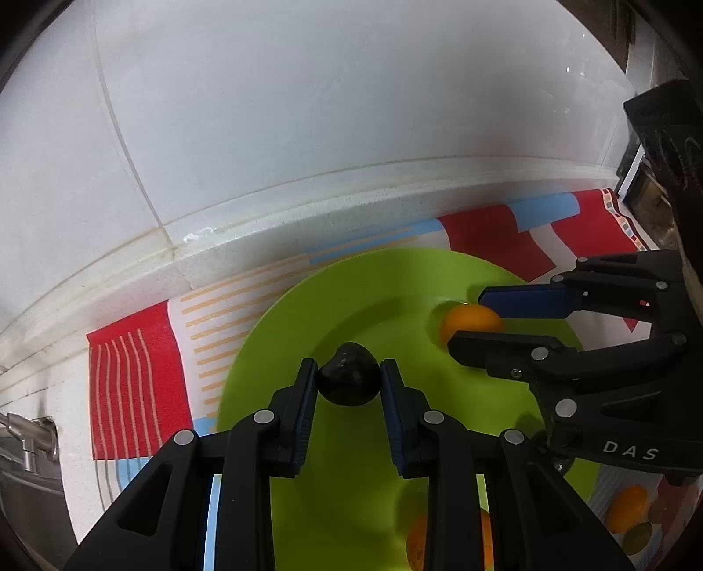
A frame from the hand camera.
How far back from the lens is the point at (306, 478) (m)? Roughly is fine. 0.10 m
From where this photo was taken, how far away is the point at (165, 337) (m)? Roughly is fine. 0.14 m
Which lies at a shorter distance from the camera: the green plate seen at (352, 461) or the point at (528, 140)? the green plate seen at (352, 461)
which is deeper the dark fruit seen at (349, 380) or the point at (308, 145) the point at (308, 145)
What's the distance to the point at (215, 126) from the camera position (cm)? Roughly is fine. 11 cm
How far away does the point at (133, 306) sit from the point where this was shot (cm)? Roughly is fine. 14 cm
